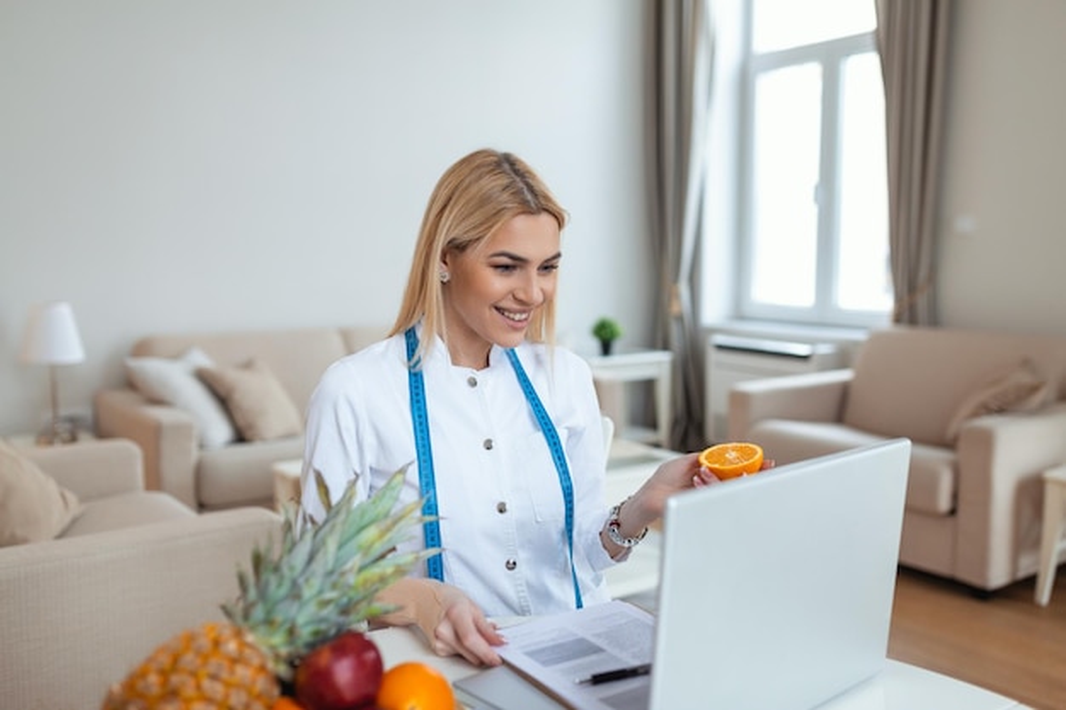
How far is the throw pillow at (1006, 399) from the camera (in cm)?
351.4
